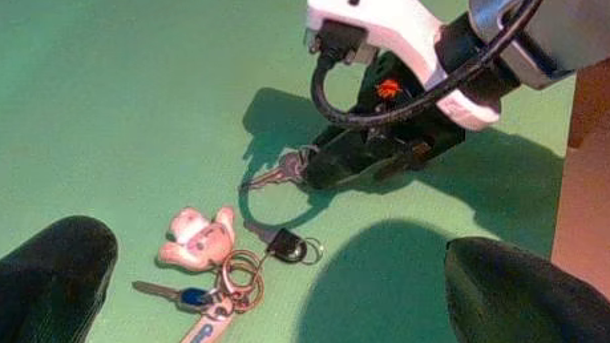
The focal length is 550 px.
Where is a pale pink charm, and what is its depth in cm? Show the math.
Location: (202, 243)
Edge pixels: (195, 210), (197, 270)
Apparent size = √((197 - 195)² + (270 - 210)²) = 60 px
True size ≈ 3.3 cm
Distance from the camera = focal length × true size / apparent size = 550 × 3.3 / 60 = 30.2 cm
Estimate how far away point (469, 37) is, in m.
0.25
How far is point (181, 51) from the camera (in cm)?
40.7
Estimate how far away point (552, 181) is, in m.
0.36
